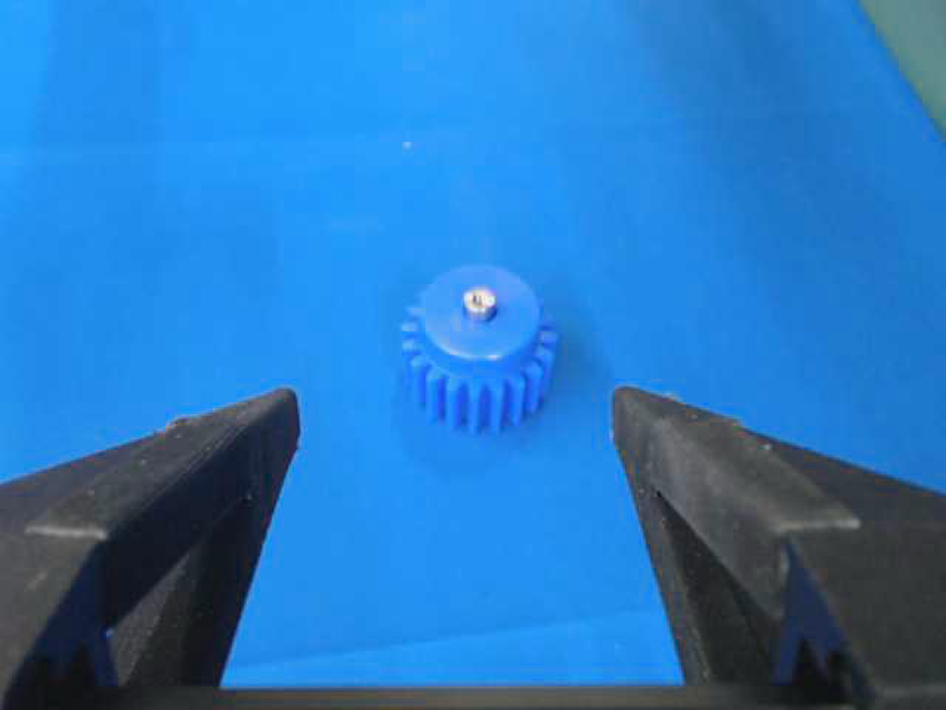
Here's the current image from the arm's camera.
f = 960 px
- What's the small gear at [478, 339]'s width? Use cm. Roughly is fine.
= 6
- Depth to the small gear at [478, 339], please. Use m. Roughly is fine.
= 0.38
